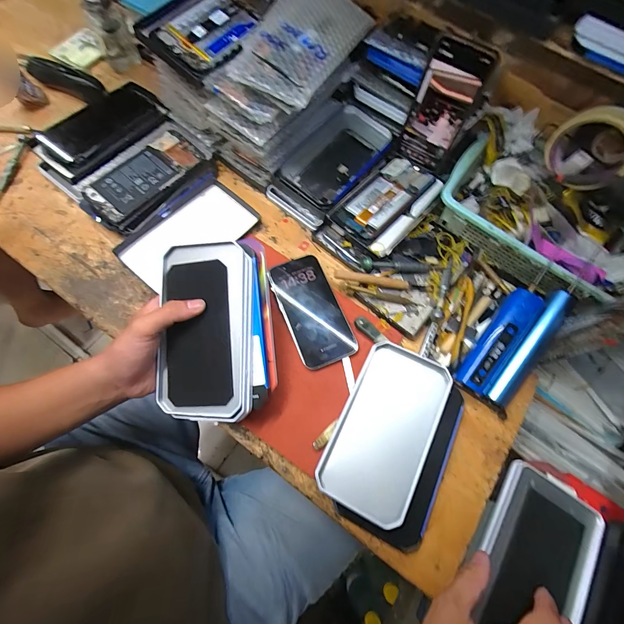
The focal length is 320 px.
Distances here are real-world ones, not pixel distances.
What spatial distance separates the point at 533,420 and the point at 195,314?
48.8 centimetres

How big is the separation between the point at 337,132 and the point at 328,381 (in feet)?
1.231

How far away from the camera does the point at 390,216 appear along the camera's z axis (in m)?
0.447

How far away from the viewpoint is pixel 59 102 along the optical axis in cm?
48.7

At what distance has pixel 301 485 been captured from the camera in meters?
0.348

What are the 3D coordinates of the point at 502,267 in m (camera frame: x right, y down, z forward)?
(0.268, -0.062, 0.453)

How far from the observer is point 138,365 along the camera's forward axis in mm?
316

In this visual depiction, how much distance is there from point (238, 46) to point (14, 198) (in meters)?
0.363

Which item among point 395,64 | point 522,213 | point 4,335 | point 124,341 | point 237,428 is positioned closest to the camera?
point 124,341

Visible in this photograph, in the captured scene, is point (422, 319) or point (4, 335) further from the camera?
point (4, 335)

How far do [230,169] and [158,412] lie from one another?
1.263ft

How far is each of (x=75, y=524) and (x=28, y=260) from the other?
0.328 m

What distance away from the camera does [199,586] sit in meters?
0.328

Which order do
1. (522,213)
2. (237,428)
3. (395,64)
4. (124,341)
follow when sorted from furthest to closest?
(522,213)
(395,64)
(237,428)
(124,341)

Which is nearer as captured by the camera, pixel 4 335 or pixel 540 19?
pixel 540 19

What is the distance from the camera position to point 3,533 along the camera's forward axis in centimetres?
22.0

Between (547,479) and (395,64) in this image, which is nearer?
(547,479)

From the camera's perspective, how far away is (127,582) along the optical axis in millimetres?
252

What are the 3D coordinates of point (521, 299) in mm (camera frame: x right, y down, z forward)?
(241, -15, 370)

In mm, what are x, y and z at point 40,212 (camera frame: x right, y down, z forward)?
(-371, -136, 440)

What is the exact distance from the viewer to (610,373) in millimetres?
484

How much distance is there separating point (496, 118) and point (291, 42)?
11.74 inches

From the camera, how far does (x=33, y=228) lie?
430 millimetres
